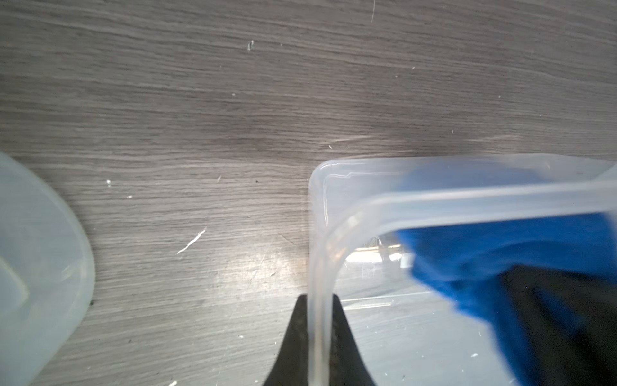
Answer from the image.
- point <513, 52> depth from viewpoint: 17.2 centimetres.
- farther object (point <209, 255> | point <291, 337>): Point <209, 255>.
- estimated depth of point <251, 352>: 17.8 centimetres.
